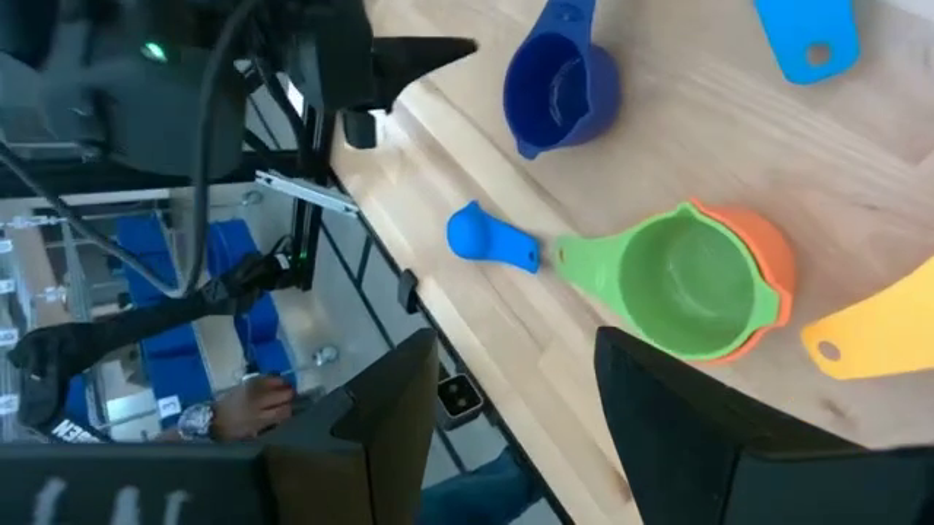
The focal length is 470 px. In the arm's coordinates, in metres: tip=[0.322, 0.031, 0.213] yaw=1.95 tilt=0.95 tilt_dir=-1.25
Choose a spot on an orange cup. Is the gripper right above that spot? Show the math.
Orange cup: at (772, 263)
Spot straight below the gripper: (849, 225)
Error right in the picture ≈ -0.015 m
Error up in the picture ≈ -0.016 m
Picture right, in the arm's axes = (cos(yaw), sin(yaw)) = (cos(1.95), sin(1.95)) = (-0.370, 0.929)
Picture up, in the arm's axes = (-sin(yaw), cos(yaw)) = (-0.929, -0.370)
Move = error right × picture right + error up × picture up = -0.015 × (-0.370, 0.929) + (-0.016) × (-0.929, -0.370) = (0.020, -0.008) m
Target = tip + move = (0.322, 0.031) + (0.020, -0.008) = (0.342, 0.023) m
Distance to move = √(0.020² + (-0.008)²) = 0.022 m
Lined up (within 0.02 m)? 0.022 ≥ 0.02, so no
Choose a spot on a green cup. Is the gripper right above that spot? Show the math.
Green cup: at (683, 285)
Spot straight below the gripper: (849, 225)
Error right in the picture ≈ -0.071 m
Error up in the picture ≈ -0.049 m
Picture right, in the arm's axes = (cos(yaw), sin(yaw)) = (cos(1.95), sin(1.95)) = (-0.370, 0.929)
Picture up, in the arm's axes = (-sin(yaw), cos(yaw)) = (-0.929, -0.370)
Move = error right × picture right + error up × picture up = -0.071 × (-0.370, 0.929) + (-0.049) × (-0.929, -0.370) = (0.072, -0.048) m
Target = tip + move = (0.322, 0.031) + (0.072, -0.048) = (0.394, -0.017) m
Distance to move = √(0.072² + (-0.048)²) = 0.087 m
Lined up (within 0.02 m)? 0.087 ≥ 0.02, so no
